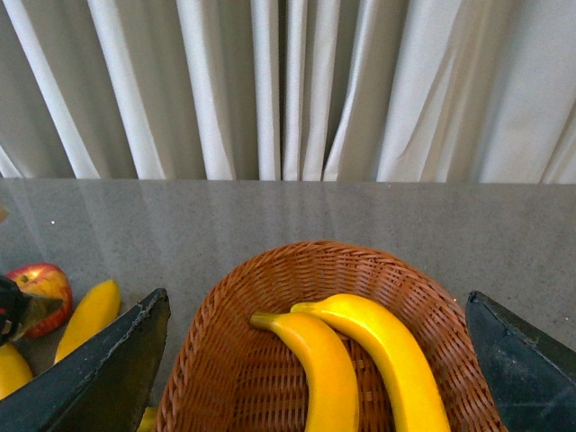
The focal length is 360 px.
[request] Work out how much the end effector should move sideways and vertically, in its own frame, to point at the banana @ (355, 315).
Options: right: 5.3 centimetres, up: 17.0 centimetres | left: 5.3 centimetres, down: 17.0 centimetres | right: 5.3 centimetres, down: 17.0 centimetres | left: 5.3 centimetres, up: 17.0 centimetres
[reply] right: 5.3 centimetres, down: 17.0 centimetres
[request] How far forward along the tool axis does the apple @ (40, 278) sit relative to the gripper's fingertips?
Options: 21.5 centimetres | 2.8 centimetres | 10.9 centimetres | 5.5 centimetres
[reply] 21.5 centimetres
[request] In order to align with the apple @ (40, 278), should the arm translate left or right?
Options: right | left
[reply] left
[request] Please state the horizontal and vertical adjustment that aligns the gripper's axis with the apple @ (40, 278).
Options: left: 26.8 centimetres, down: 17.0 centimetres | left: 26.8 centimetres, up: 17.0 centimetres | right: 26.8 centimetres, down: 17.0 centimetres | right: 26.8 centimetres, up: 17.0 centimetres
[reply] left: 26.8 centimetres, down: 17.0 centimetres
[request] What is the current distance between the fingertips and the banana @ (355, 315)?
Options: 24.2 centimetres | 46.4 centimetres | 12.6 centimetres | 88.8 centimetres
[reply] 24.2 centimetres
